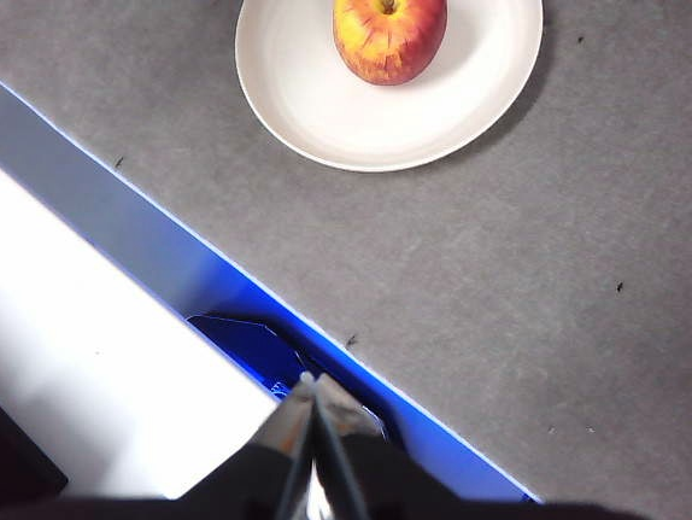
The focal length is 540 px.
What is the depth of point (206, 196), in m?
0.387
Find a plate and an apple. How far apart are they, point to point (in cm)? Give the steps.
Plate: at (347, 123), depth ≈ 37.3 cm
Apple: at (387, 39), depth ≈ 31.7 cm
Difference in the image plane ≈ 3.7 cm
Depth difference = 37.3 - 31.7 = 5.6 cm
Total distance = sqrt(difference in the image plane^2 + depth difference^2) = sqrt(3.7^2 + 5.6^2) = 6.7 cm
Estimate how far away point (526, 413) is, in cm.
32.2
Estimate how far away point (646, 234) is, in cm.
32.7
